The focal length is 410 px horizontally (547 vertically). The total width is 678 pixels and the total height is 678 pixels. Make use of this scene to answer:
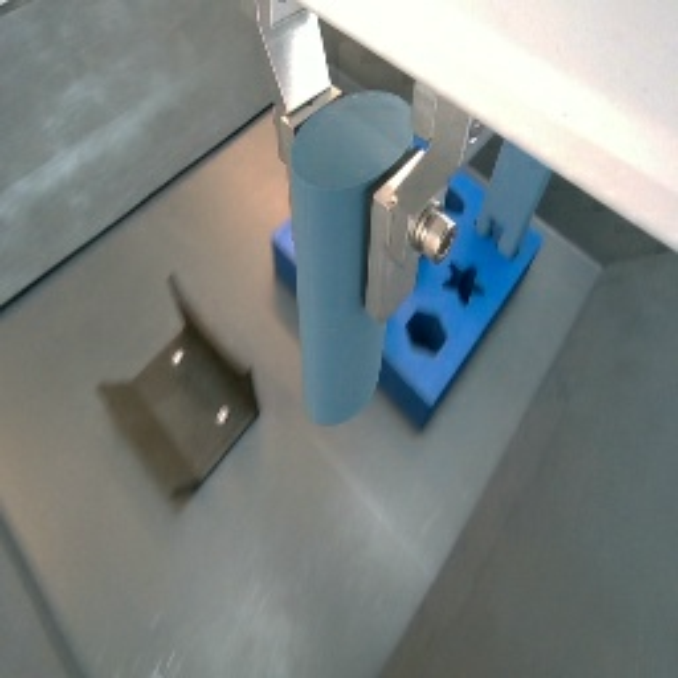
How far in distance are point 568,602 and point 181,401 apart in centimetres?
36.8

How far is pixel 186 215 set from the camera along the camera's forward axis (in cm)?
54.9

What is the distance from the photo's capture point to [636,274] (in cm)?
48.7

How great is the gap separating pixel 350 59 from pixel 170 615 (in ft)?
2.078

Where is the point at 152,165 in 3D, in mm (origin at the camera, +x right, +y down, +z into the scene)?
(-243, -176, 556)

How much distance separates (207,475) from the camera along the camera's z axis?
16.00 inches

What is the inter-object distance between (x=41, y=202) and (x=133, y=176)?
0.357 feet

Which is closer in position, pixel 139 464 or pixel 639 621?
pixel 639 621

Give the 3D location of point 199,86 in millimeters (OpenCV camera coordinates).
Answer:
(-187, -270, 584)

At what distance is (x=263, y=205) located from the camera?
56.1 centimetres

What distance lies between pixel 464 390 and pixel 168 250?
38.4 centimetres

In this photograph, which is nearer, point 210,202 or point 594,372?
point 594,372

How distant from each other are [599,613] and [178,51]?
65.4 centimetres

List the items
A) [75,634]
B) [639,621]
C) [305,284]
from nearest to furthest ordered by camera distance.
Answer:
[305,284], [639,621], [75,634]

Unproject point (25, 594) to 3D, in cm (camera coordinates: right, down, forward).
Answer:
(-26.0, 16.3, 34.9)

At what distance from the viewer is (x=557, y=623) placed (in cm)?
28.8

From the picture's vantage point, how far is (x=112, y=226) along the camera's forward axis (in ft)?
1.764

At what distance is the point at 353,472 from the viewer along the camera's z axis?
41.7cm

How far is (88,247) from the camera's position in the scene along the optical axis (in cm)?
52.3

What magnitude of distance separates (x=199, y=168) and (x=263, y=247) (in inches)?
5.88

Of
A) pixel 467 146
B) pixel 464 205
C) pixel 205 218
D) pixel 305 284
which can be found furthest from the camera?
pixel 205 218

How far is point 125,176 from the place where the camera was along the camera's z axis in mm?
540

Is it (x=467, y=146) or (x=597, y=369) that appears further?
(x=597, y=369)
